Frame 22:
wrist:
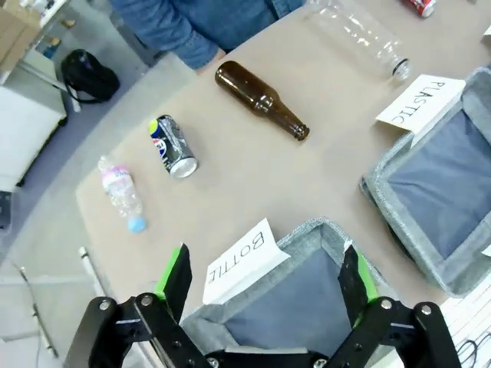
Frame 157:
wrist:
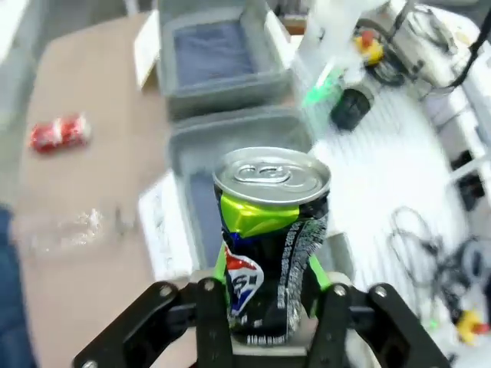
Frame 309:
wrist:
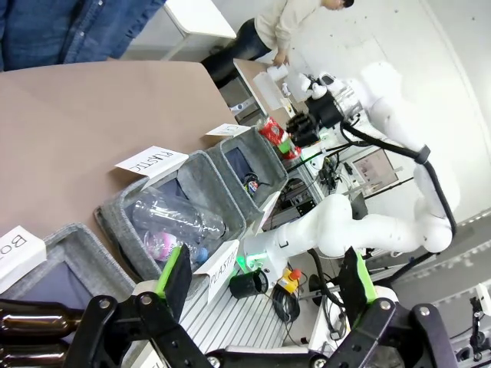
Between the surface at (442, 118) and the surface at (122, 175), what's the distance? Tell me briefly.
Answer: About 3.670 m, straight-line.
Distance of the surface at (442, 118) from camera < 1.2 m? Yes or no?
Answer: No.
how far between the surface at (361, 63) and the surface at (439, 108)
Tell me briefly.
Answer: Best guess: 1.152 m.
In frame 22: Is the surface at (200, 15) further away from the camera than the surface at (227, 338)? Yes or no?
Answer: Yes.
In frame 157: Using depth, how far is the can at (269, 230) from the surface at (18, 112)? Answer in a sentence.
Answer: It's about 2.051 m.
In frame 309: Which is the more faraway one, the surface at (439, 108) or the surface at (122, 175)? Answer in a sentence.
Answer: I think the surface at (439, 108).
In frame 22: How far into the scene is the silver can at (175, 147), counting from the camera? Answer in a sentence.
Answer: I'd estimate 0.459 m.
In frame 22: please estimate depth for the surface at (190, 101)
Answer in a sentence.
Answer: It's 0.519 m away.
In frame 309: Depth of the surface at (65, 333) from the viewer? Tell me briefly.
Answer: Estimated at 0.305 m.
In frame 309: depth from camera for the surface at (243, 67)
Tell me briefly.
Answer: 1.892 m.
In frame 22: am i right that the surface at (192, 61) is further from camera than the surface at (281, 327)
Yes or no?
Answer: Yes.
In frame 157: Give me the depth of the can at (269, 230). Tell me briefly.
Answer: Estimated at 0.104 m.
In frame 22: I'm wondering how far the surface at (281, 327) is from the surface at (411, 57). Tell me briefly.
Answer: 0.525 m or so.
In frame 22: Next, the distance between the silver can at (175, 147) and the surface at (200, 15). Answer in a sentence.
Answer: It's about 0.290 m.
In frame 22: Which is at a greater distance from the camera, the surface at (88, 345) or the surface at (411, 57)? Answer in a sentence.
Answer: I think the surface at (411, 57).
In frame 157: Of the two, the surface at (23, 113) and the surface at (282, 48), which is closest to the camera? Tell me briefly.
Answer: The surface at (282, 48), by the look of it.
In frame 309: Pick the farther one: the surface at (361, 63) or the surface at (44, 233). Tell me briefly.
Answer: the surface at (361, 63)
